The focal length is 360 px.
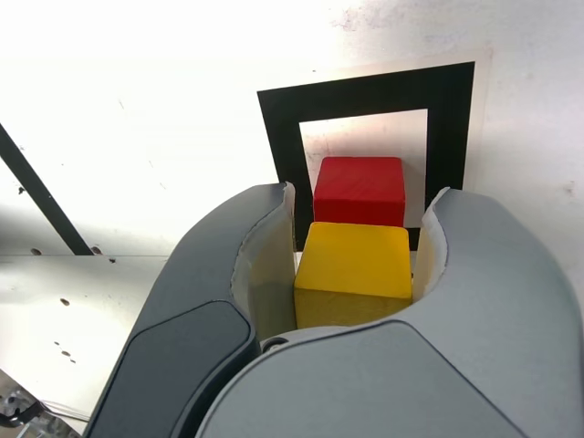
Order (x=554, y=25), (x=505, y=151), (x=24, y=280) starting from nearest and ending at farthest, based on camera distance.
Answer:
(x=554, y=25)
(x=505, y=151)
(x=24, y=280)

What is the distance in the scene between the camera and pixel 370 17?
0.145 meters

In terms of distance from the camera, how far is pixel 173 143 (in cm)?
20.3

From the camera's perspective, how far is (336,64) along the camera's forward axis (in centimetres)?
15.9

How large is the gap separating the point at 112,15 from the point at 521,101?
189 mm

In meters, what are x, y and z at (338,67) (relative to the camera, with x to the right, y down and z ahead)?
(0.022, -0.068, 0.159)

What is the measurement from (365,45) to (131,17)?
109 millimetres

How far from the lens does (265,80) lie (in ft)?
0.556

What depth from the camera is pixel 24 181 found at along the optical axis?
9.76 inches

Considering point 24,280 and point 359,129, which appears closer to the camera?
point 359,129

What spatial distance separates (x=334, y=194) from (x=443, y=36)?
78 millimetres

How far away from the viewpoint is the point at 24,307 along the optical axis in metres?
0.365

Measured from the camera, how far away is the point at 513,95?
0.151m

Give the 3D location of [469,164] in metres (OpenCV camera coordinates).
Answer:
(0.089, -0.027, 0.174)

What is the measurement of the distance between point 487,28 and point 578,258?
0.452ft

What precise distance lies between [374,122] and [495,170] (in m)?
0.064

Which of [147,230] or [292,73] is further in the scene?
[147,230]

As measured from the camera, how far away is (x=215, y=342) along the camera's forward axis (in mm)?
67

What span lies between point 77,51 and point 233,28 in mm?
87

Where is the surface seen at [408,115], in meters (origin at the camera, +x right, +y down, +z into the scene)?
(0.056, -0.049, 0.166)

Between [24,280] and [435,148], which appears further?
[24,280]

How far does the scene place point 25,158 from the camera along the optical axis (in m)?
0.234

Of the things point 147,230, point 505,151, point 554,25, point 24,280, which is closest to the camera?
point 554,25
